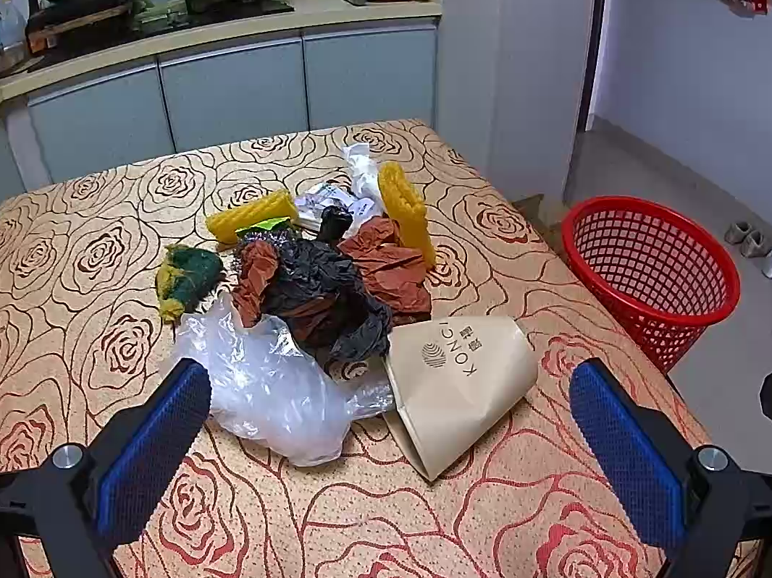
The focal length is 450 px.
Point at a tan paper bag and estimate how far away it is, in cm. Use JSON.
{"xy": [460, 383], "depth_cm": 23.6}
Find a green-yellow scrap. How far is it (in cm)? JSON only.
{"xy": [185, 274], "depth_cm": 33.0}
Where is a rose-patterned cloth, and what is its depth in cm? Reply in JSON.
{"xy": [257, 542], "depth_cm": 18.9}
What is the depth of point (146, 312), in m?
0.324
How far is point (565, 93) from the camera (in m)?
1.101
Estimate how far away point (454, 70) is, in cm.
114.1
